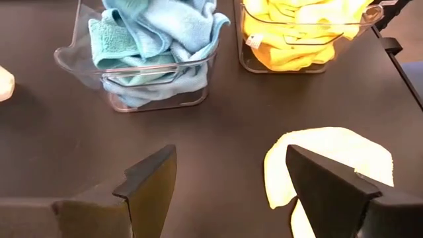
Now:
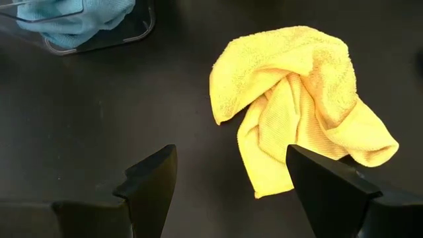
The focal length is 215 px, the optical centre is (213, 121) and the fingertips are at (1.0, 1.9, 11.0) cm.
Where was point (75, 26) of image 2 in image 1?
[152, 93]
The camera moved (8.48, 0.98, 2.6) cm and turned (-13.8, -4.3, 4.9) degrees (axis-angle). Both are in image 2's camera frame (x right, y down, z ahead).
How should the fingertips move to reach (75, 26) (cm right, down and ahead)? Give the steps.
Same point in image 1: (152, 93)
Lens distortion: small
Without the rotation = (152, 93) rotated by (13.8, 4.3, -4.9) degrees = (162, 44)
Disparity in x = 162 - 75 = 87 px
Pixels from centre = 162 - 213 = -51 px
Depth = (focal length * move right - pixels from centre * move ahead) / disparity = (215 * 8.48 - (-51) * 2.6) / 87 = (1823.2 - (-132.6)) / 87 = 1955.8 / 87 = 22.5 cm
Right of the camera ≈ -14.7 cm
Down from the camera ≈ -10.0 cm
From the fingertips = (right, down, depth) - fingertips = (-14.7, -10.0, 22.5) - (1.0, 1.9, 11.0) = (-15.7, -11.9, 11.5) cm
Between the fingers? no
